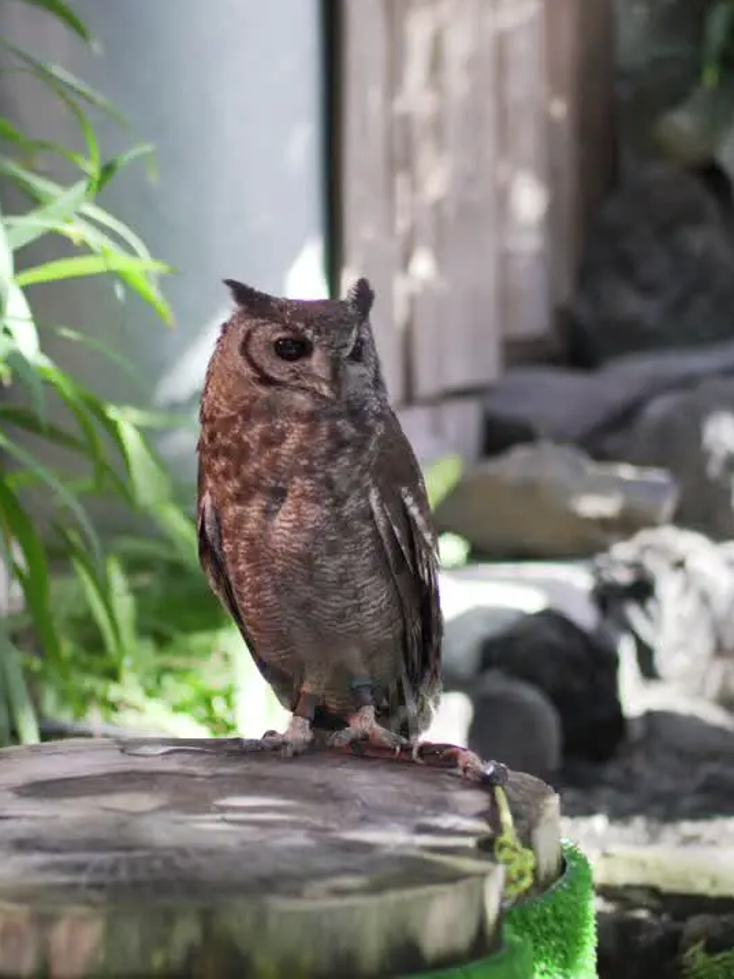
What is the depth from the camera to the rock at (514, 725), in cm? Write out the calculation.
Edges: (483, 673), (554, 778)
Physical span across the view ~ 29.2 cm
Span in pixels = sqrt((554 - 483)**2 + (778 - 673)**2) = 127 px
Focal length ~ 1900 px
Depth = focal length * physical span / span in pixels = 1900 * 29.2 / 127 = 436.9 cm
